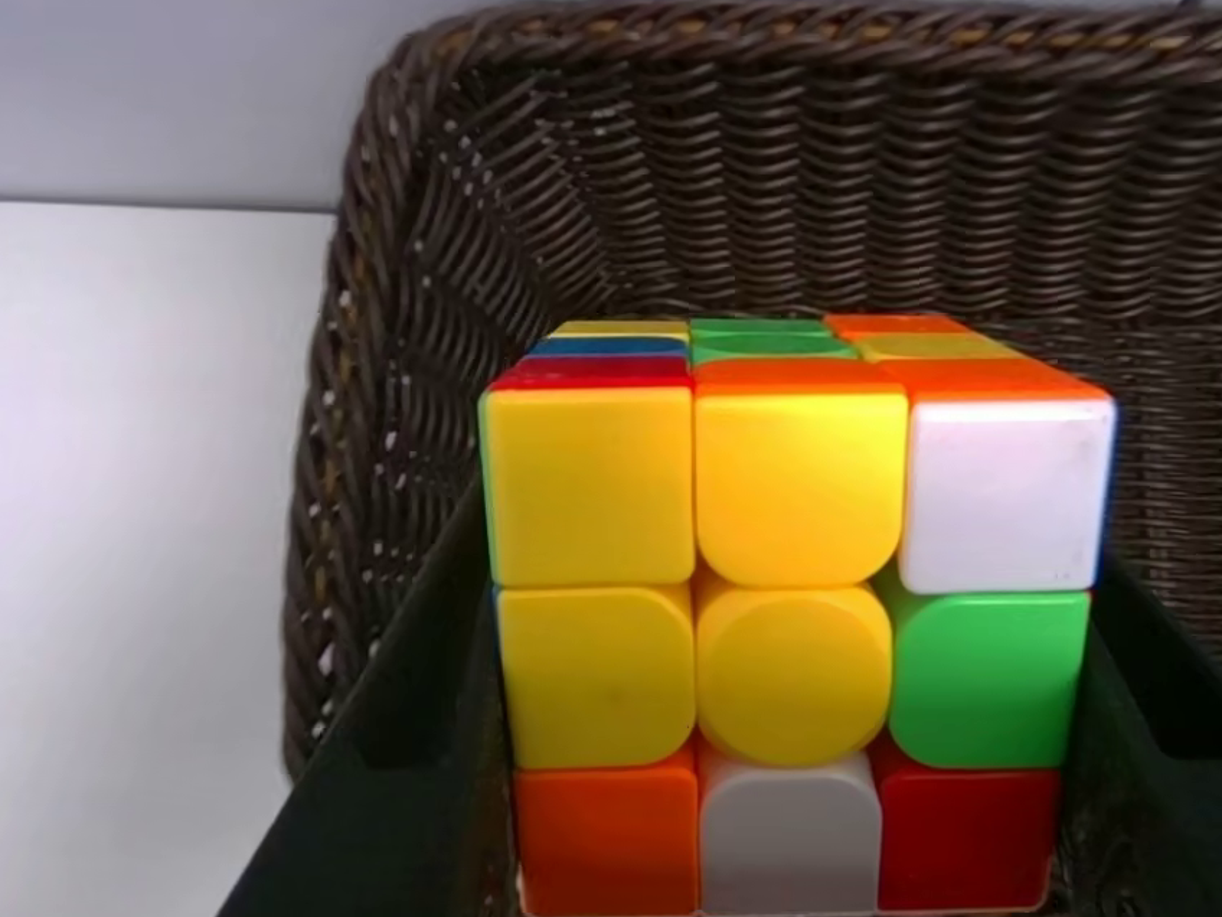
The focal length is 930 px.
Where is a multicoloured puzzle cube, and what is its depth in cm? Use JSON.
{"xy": [790, 609], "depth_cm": 9.4}
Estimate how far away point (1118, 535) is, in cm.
27.2
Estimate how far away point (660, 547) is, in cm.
9.2
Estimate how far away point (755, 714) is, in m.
0.10
